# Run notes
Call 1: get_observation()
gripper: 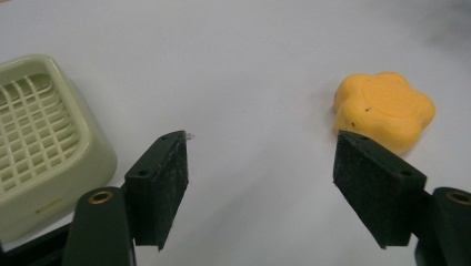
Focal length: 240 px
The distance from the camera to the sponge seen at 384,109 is 15.7 centimeters.
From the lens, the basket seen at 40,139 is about 16.1 centimeters away.
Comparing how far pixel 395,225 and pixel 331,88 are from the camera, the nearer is pixel 395,225.
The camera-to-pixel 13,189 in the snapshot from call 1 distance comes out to 12.6 centimeters.
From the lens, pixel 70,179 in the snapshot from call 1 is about 13.8 centimeters away.
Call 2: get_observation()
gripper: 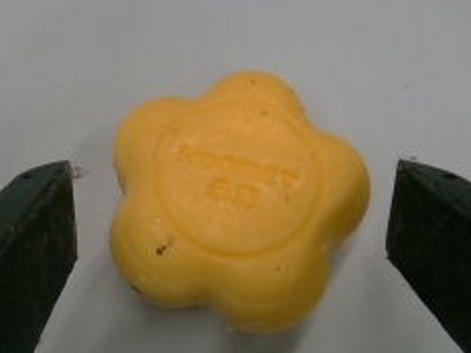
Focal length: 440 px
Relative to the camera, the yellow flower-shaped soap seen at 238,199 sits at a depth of 10.0 centimeters.
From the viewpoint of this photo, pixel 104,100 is 14.5 centimeters away.
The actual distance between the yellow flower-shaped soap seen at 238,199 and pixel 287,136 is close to 2.0 centimeters.
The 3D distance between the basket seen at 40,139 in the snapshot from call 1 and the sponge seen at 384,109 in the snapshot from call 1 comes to 23.0 centimeters.
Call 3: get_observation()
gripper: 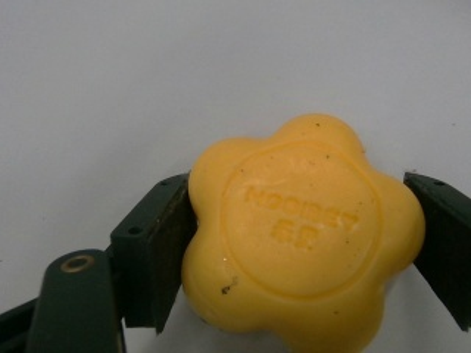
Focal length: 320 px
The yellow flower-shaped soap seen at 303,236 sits 6.7 centimeters from the camera.
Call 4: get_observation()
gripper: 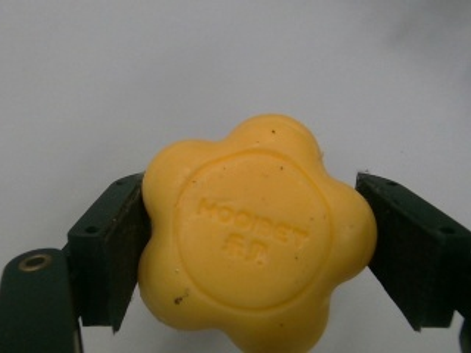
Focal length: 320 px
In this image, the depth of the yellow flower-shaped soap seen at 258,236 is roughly 7.2 centimeters.
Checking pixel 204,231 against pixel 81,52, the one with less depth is pixel 204,231.
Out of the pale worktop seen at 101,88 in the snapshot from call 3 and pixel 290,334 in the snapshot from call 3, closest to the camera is pixel 290,334 in the snapshot from call 3.
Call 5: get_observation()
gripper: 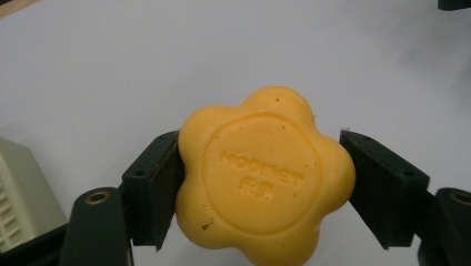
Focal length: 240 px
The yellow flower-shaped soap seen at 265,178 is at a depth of 7.2 centimeters.
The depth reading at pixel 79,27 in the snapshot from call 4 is 20.5 centimeters.
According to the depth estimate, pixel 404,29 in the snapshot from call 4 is 20.8 centimeters from the camera.
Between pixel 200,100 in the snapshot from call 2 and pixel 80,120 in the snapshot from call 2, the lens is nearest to pixel 200,100 in the snapshot from call 2.
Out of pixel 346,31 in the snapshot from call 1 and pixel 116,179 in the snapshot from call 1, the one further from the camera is pixel 346,31 in the snapshot from call 1.
